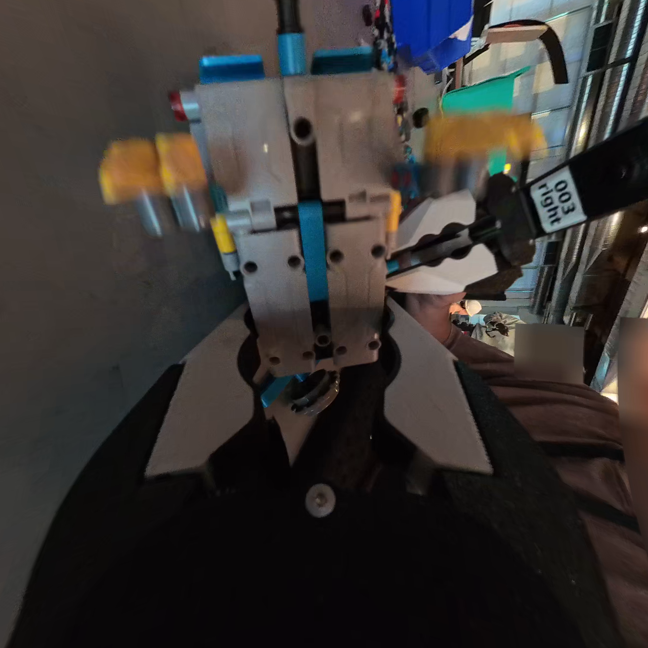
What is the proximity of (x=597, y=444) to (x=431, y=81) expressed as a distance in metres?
1.03

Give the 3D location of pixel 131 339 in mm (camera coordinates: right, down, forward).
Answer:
(-69, 5, 98)

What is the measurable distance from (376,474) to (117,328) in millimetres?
330

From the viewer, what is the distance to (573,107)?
4.81 m

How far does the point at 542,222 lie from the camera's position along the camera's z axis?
0.21 meters

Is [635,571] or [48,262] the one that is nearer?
[48,262]

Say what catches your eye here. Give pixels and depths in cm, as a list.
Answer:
- grey brick model [298, 158]: 8.2 cm

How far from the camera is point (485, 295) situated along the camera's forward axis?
1964mm

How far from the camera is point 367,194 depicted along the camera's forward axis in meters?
0.09

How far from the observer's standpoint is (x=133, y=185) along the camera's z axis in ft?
0.23

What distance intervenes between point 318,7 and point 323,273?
0.24 meters

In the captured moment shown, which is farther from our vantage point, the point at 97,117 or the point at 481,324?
the point at 481,324

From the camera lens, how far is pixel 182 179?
0.242 ft

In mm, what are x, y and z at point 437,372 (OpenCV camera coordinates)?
(36, 15, 87)

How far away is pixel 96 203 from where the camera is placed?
87mm

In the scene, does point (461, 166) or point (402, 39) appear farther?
point (402, 39)

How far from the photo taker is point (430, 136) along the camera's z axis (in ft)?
0.26

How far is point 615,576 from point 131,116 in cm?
48.4
